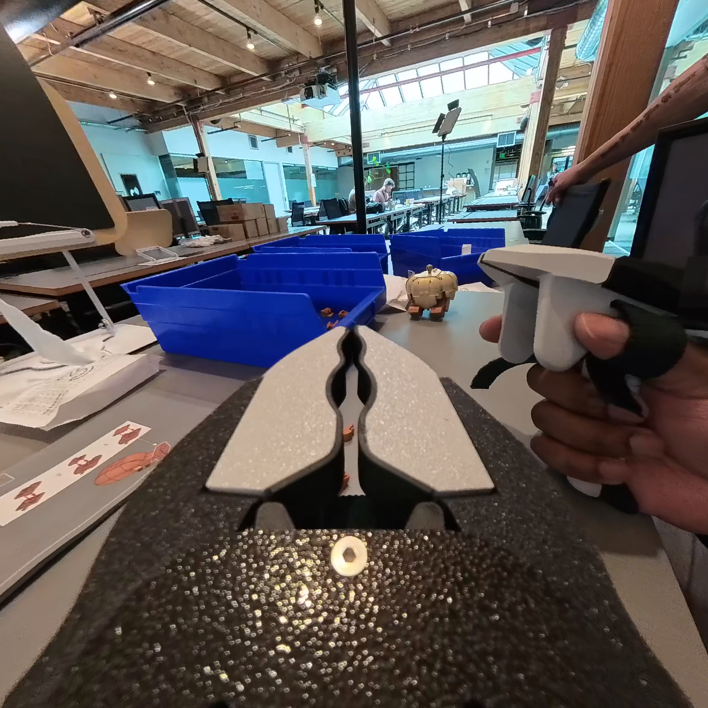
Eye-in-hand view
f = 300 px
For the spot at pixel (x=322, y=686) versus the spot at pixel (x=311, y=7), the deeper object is the spot at pixel (x=311, y=7).
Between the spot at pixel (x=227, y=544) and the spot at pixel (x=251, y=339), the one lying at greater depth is the spot at pixel (x=251, y=339).
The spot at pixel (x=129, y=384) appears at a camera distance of 338 millimeters.
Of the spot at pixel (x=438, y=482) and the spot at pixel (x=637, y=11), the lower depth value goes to the spot at pixel (x=438, y=482).
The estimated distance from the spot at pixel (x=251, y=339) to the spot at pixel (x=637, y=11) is 1716 millimeters.
